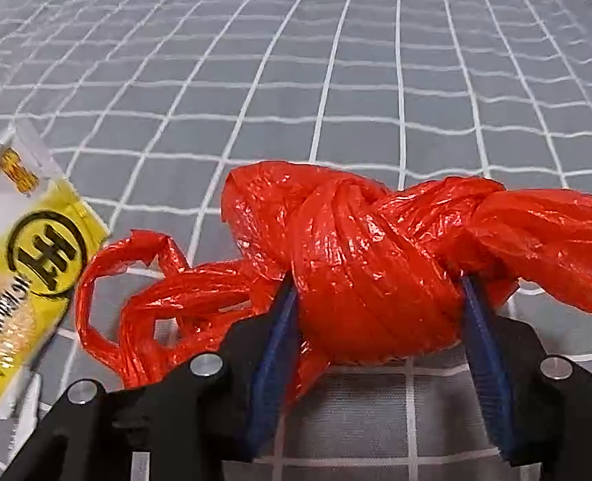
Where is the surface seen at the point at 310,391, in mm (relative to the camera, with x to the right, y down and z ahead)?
(4, 59, 160)

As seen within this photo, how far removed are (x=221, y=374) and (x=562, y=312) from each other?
15.9 centimetres

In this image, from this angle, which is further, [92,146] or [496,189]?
[92,146]

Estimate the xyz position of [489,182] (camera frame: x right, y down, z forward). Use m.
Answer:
(0.059, -0.017, 0.121)

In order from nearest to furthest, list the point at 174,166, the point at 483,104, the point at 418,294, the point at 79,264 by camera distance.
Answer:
the point at 418,294 → the point at 79,264 → the point at 174,166 → the point at 483,104

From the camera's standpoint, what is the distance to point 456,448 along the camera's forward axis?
0.140 meters

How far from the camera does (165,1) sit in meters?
0.387

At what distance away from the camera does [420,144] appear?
0.764 feet

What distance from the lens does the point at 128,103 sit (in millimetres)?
274

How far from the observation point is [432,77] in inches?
10.86

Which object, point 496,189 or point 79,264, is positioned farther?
point 79,264

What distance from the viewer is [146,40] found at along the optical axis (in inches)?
13.14

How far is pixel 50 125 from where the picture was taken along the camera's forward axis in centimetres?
26.7

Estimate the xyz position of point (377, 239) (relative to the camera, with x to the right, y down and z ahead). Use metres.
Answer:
(0.021, 0.000, 0.109)

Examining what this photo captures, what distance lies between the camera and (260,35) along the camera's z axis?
324 mm

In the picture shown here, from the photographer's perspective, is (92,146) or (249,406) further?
(92,146)

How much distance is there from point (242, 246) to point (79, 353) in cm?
10.3

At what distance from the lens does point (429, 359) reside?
0.534ft

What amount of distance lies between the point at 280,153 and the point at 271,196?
106 mm

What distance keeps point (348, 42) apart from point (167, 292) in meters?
0.252

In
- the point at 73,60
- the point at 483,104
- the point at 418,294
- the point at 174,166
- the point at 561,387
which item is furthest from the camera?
the point at 73,60

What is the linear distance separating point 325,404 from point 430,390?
4.1 cm

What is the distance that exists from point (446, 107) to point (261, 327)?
0.704ft
